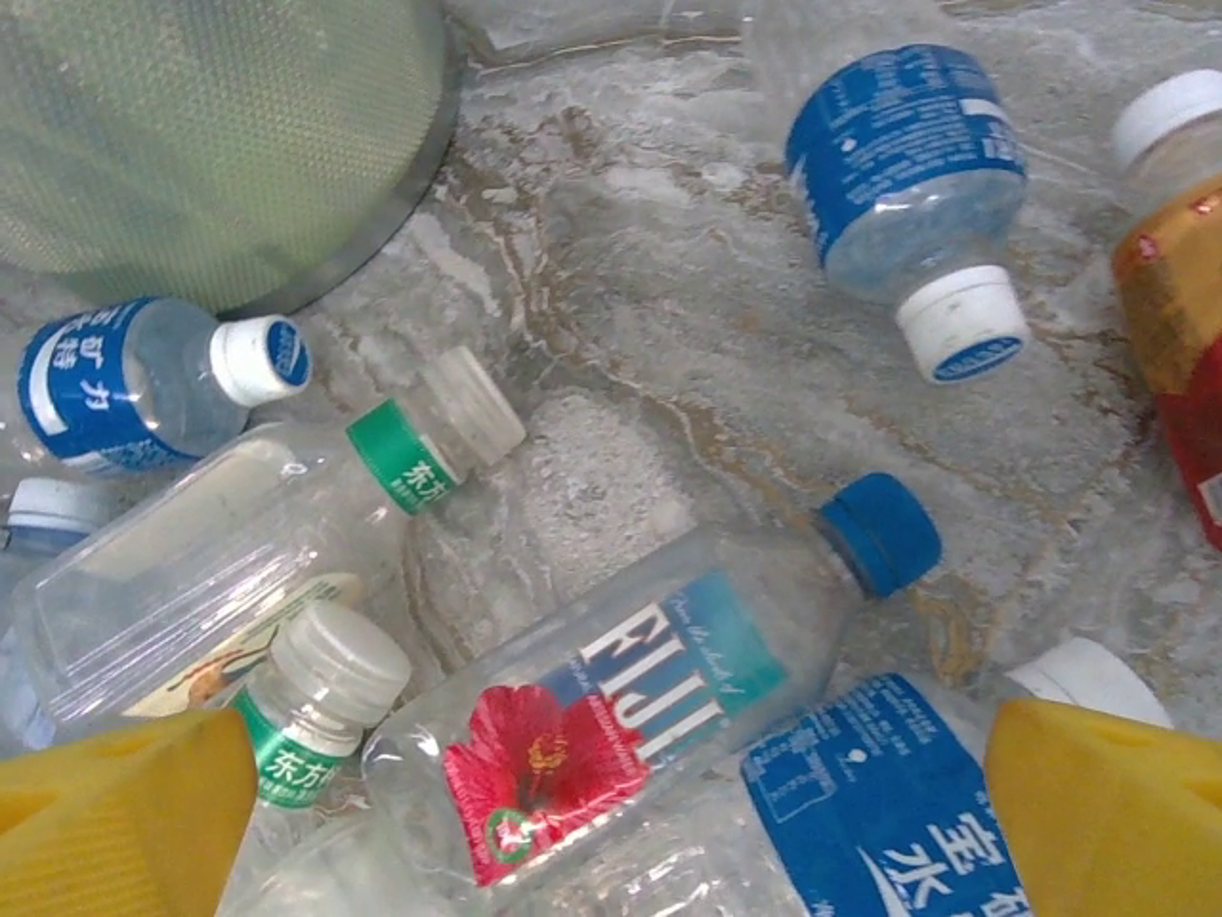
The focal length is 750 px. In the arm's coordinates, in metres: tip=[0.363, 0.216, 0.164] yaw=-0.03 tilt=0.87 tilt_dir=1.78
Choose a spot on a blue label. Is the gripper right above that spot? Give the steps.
Blue label: pixel (909, 115)
Spot straight below the gripper: (726, 752)
Gap right in the picture ≈ 0.064 m
Gap up in the picture ≈ 0.161 m
Picture right, in the arm's axes = (cos(yaw), sin(yaw)) = (cos(-0.03), sin(-0.03)) = (1.000, -0.030)
Picture up, in the arm's axes = (-sin(yaw), cos(yaw)) = (0.030, 1.000)
Move = gap right × picture right + gap up × picture up = 0.064 × (1.000, -0.030) + 0.161 × (0.030, 1.000) = (0.069, 0.159) m
New position = tip + move = (0.363, 0.216) + (0.069, 0.159) = (0.432, 0.375) m
Length of the move = √(0.069² + 0.159²) = 0.173 m
Lined up (within 0.02 m)? 0.173 ≥ 0.02, so no
